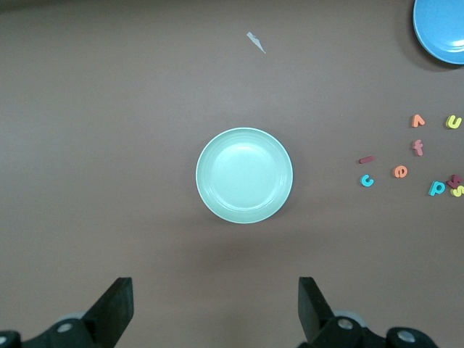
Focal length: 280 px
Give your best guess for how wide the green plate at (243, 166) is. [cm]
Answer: 19.7 cm
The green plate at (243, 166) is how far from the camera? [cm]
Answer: 58.9 cm
